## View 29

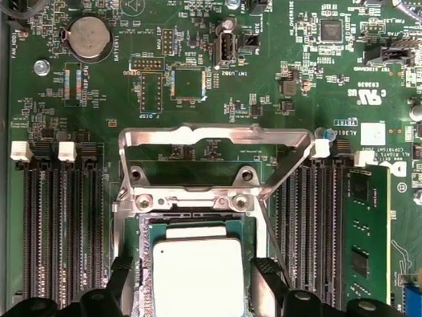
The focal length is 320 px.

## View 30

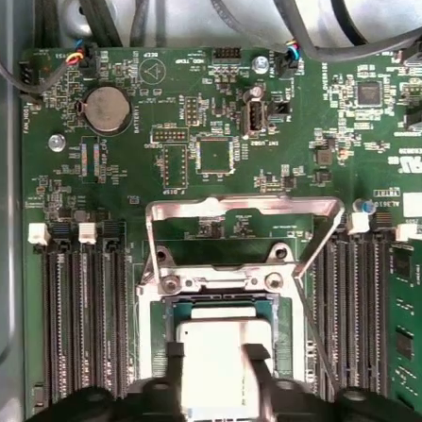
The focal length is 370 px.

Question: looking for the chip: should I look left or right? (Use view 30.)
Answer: right

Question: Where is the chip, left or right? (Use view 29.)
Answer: right

